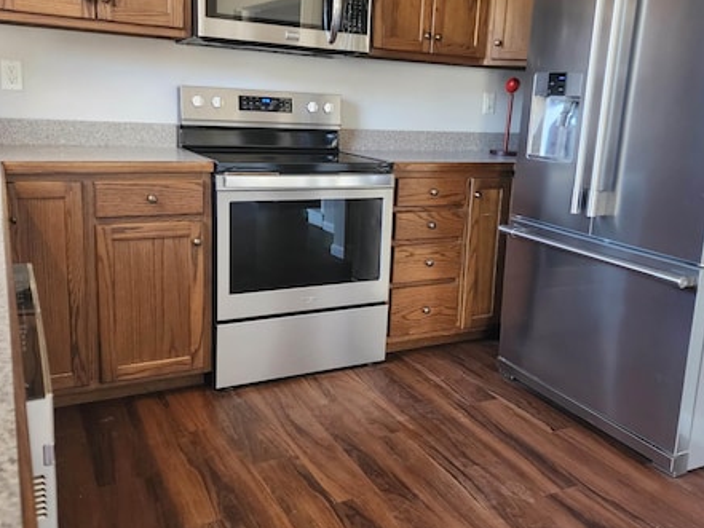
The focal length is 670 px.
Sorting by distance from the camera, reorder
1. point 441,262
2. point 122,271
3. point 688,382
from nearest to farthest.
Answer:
1. point 688,382
2. point 122,271
3. point 441,262

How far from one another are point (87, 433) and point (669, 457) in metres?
1.90

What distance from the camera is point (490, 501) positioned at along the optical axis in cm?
199

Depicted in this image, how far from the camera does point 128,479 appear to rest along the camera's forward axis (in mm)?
2075

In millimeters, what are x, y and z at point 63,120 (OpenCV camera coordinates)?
(-1114, -559, 2670)

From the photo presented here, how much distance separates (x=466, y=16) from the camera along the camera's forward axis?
3017mm

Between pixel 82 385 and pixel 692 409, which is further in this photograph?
pixel 82 385

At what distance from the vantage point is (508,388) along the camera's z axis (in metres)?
2.76

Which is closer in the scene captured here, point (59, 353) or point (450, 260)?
point (59, 353)

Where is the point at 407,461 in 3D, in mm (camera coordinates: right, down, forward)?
(183, 635, 2196)

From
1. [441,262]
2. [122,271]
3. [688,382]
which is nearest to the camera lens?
[688,382]

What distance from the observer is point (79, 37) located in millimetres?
2639

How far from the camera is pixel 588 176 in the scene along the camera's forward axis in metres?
2.26

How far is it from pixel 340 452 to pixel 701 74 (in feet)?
5.32

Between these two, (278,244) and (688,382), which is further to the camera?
(278,244)

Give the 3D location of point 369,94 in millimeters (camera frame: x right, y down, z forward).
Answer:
(87, -820, 3224)

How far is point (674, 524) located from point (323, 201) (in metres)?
1.62

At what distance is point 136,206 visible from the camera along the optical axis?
238 cm

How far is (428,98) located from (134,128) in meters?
1.43

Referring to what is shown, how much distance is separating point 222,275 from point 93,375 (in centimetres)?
56

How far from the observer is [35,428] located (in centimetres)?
102

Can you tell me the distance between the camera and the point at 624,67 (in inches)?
83.1

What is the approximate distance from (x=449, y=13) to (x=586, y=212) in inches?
49.3
